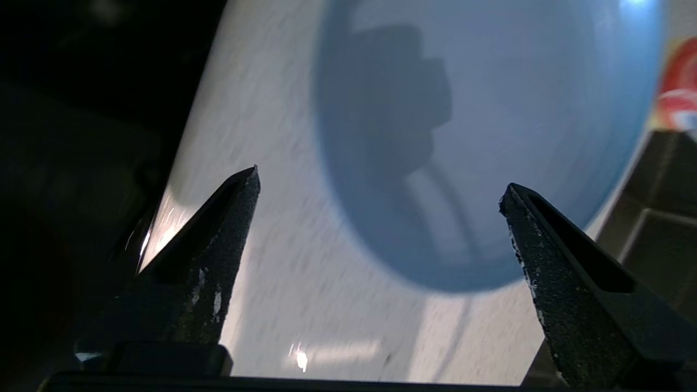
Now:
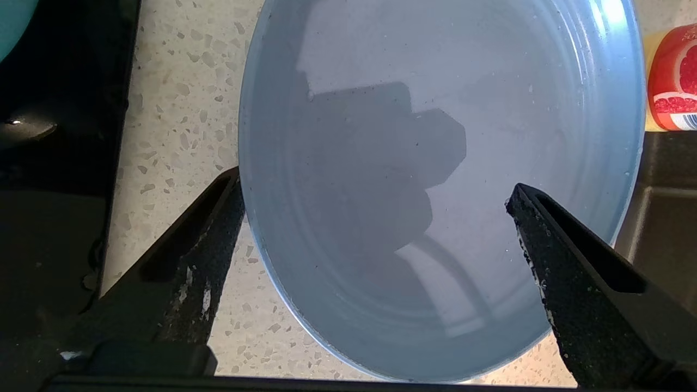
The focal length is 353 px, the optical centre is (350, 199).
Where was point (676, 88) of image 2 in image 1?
[685, 87]
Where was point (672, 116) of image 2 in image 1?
[674, 116]
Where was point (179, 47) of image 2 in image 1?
out of view
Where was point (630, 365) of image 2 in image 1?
on the gripper
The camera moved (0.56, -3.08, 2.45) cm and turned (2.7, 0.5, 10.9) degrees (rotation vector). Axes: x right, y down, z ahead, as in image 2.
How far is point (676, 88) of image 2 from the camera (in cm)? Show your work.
In image 1: (685, 87)
Lens distortion: small
Corrected for the turn = (685, 87) rotated by (-2.7, -0.5, -10.9) degrees = (649, 47)
Shift in y = 47 − 88 = -41 px
Pixels from centre = 47 − 199 = -152 px
Depth = (focal length × move down − pixels from centre × move ahead) / shift = (353 × (-3.08) − (-152) × 2.45) / (-41) = (-1087.24 − (-372.4)) / (-41) = -714.84 / (-41) = 17.4 cm
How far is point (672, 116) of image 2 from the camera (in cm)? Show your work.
In image 1: (674, 116)
Lens distortion: small
Corrected for the turn = (674, 116) rotated by (-2.7, -0.5, -10.9) degrees = (645, 76)
Shift in y = 76 − 116 = -40 px
Pixels from centre = 76 − 199 = -123 px
Depth = (focal length × move down − pixels from centre × move ahead) / shift = (353 × (-3.08) − (-123) × 2.45) / (-40) = (-1087.24 − (-301.35)) / (-40) = -785.89 / (-40) = 19.6 cm
